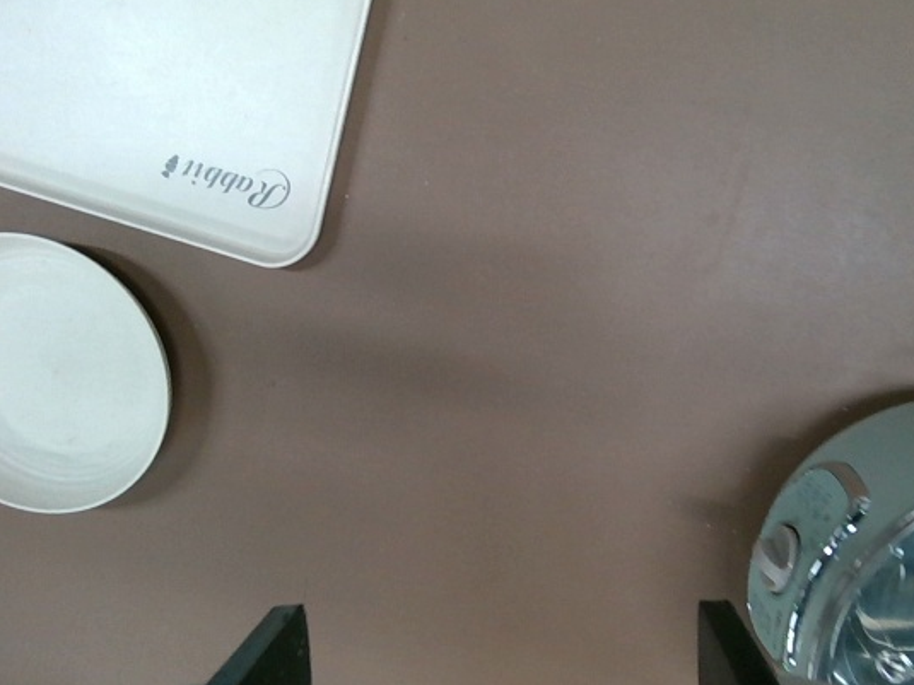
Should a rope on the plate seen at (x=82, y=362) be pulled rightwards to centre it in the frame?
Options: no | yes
yes
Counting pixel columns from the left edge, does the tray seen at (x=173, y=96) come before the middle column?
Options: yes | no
yes
